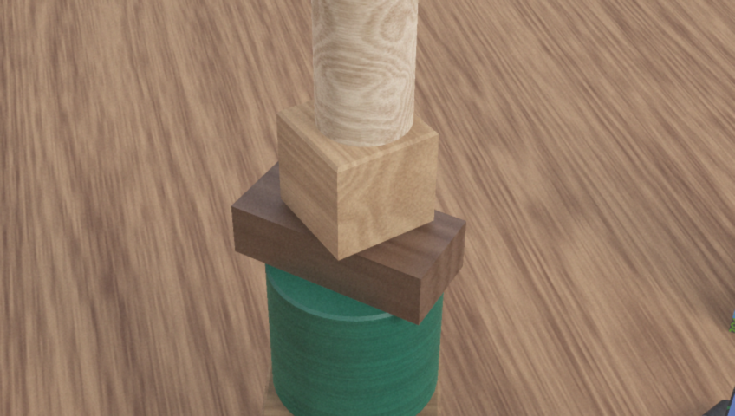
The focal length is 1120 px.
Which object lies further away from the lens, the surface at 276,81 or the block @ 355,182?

The surface at 276,81.

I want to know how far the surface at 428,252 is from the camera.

~329 mm.

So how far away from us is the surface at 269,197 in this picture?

~348 mm.

